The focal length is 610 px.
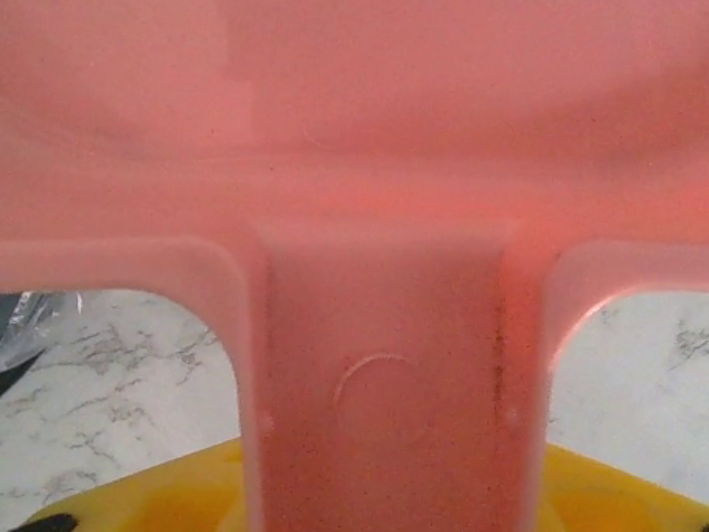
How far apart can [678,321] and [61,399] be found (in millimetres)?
273

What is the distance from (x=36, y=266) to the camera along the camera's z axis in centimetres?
5.2

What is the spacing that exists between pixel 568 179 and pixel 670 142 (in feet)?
0.055

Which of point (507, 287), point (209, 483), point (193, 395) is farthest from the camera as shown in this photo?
point (193, 395)

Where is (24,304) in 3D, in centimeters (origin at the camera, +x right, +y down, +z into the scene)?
(-12.5, 1.4, 23.5)

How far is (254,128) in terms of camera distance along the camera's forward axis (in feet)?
0.266

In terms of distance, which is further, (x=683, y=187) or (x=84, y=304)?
(x=84, y=304)

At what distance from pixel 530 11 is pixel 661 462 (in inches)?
9.85

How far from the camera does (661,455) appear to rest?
26.4cm

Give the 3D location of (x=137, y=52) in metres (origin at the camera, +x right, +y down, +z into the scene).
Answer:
(-0.028, -0.028, 0.081)

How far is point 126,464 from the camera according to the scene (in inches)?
10.16

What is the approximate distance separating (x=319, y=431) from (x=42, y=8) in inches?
2.57

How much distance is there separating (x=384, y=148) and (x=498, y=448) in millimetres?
41

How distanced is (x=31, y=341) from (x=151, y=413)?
0.055m

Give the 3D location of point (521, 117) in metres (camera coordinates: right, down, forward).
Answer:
(0.022, -0.019, 0.079)

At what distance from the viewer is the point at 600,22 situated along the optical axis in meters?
0.077

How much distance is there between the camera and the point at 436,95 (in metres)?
0.079

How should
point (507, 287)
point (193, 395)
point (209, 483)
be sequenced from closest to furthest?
1. point (507, 287)
2. point (209, 483)
3. point (193, 395)

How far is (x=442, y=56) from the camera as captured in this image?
7.9cm

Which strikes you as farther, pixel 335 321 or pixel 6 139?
pixel 6 139

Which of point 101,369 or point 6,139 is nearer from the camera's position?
point 6,139

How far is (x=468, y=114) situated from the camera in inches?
3.11

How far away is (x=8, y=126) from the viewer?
0.077 meters
